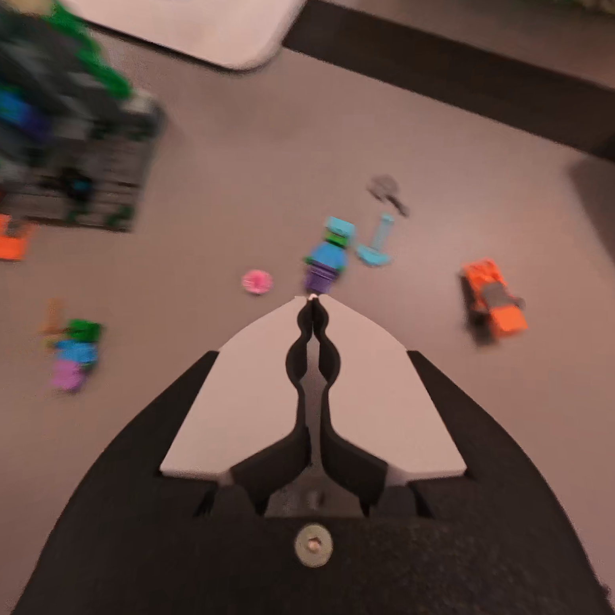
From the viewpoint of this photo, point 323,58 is 24 cm away.
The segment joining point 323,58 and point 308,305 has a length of 21 cm.
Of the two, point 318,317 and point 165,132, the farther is point 165,132.
